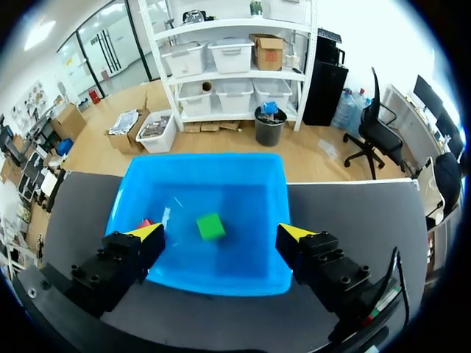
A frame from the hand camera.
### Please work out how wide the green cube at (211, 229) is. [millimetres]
~32 millimetres

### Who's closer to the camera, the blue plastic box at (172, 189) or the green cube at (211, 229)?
the green cube

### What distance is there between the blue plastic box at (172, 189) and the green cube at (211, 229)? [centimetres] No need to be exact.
~11 centimetres

